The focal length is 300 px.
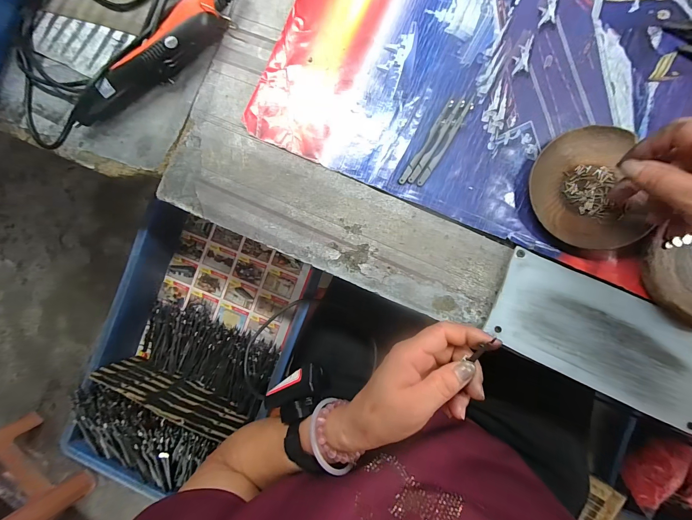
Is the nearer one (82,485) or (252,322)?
(252,322)

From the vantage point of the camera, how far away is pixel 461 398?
251 mm

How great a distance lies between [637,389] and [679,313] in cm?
7.6

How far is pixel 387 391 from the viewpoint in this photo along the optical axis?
0.779ft

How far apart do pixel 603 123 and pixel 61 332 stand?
5.161 ft

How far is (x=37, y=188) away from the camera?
1074mm

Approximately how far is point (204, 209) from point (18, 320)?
1369mm

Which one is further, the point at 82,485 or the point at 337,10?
the point at 82,485

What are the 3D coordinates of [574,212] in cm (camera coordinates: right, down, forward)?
(22.0, -4.6, 29.3)

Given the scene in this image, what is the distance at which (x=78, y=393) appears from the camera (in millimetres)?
454

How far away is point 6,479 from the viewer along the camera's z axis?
1.06 metres

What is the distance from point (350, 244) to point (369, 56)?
8.13 inches

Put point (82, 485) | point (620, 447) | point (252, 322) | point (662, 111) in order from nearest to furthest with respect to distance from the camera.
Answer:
point (662, 111)
point (252, 322)
point (620, 447)
point (82, 485)

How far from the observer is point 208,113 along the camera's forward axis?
34.9 centimetres

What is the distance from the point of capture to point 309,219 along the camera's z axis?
1.081 ft

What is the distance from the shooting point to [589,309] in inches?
11.15

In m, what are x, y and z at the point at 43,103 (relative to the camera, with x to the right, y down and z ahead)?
(-0.372, -0.193, 0.374)

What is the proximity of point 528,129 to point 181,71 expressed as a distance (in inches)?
15.10

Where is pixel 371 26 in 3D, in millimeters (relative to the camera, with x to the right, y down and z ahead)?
(28, -256, 333)

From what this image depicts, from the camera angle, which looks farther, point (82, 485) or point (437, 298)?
point (82, 485)

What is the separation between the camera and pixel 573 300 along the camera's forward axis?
0.946 feet

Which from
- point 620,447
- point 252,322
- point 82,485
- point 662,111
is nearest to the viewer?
point 662,111

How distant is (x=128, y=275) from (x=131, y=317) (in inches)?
3.20
